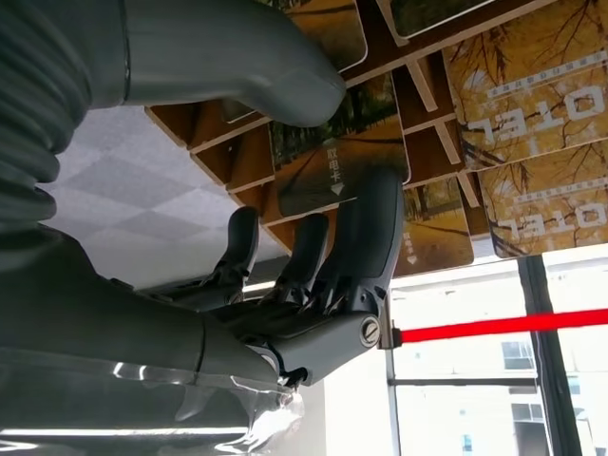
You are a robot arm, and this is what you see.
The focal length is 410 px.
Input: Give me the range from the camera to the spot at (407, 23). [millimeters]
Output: 101 mm
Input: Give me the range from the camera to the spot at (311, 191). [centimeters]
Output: 14.2 cm
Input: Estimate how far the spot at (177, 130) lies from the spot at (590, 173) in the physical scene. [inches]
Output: 6.3 in
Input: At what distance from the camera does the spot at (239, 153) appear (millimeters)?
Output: 191 mm
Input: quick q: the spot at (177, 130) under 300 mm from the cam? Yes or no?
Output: yes
